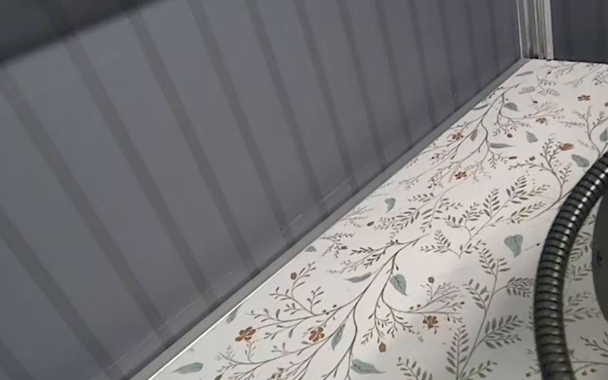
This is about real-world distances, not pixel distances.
The direct distance between the spot at x=365, y=31 and the spot at x=267, y=352 works out to 14.9 inches.
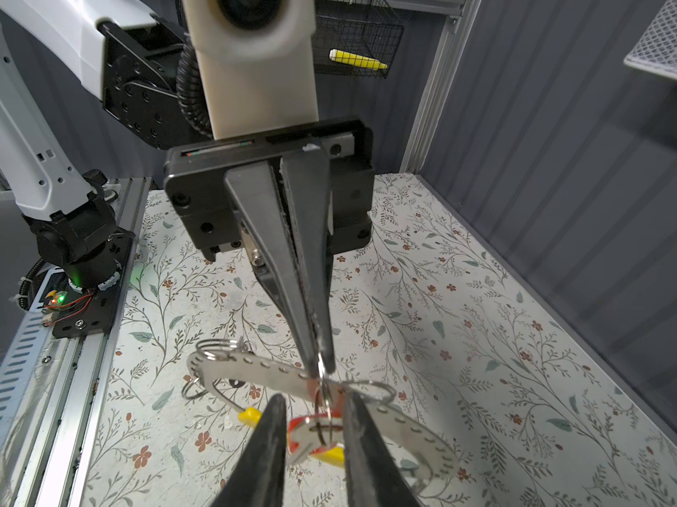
The direct distance between the spot at x=2, y=271 and the spot at x=578, y=397 works out to 35.8 inches.
